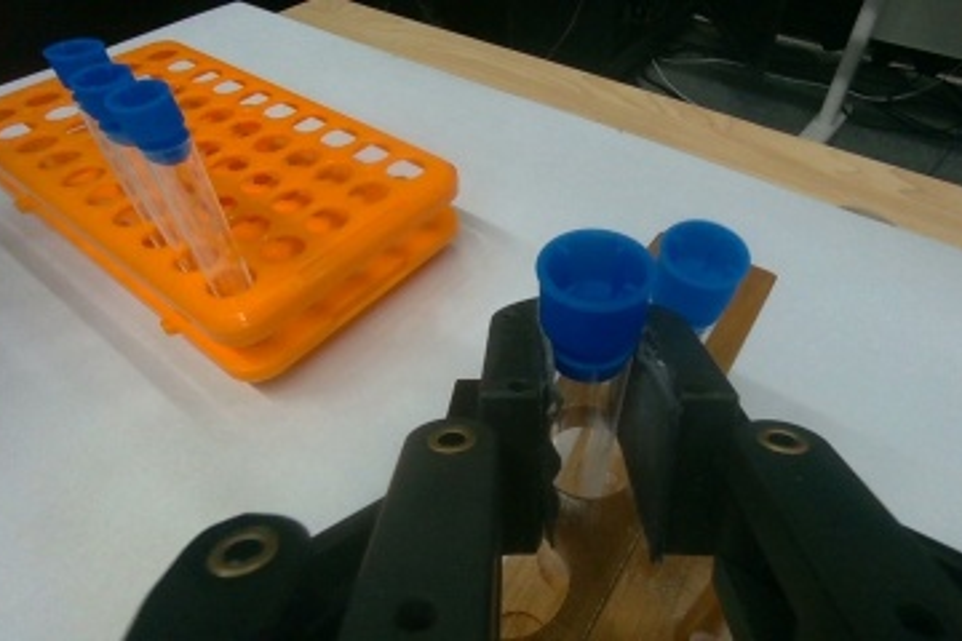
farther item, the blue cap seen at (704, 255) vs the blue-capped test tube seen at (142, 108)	blue-capped test tube
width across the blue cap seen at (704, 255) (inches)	0.5
